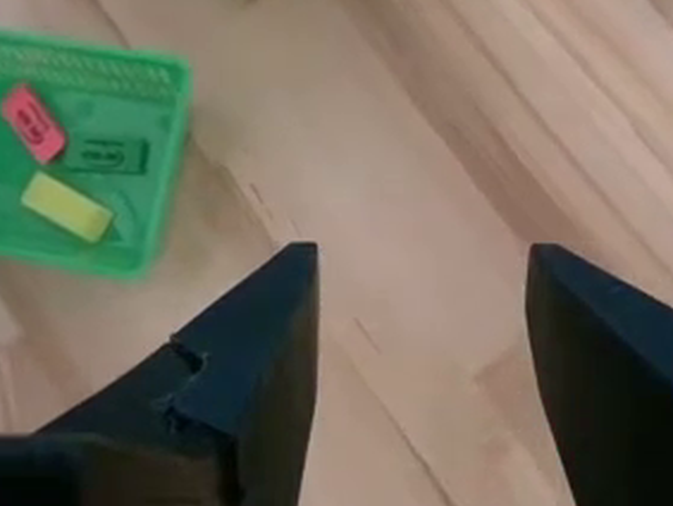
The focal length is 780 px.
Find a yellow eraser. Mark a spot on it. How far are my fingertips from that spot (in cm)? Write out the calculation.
Where the fingertips would meet: at (430, 272), depth ≈ 10.9 cm
Yellow eraser: at (48, 196), depth ≈ 43.2 cm
Forward = object depth − fingertip depth = 43.2 − 10.9 = 32.3 cm
Right of the fingertips ≈ -18.2 cm
Down from the fingertips ≈ 1.3 cm
Distance = √(forward² + right² + down²) = √(32.3² + (-18.2)² + 1.3²) = 37.1 cm
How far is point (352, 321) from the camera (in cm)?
41.8
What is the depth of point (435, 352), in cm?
41.2
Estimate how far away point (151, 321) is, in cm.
42.4
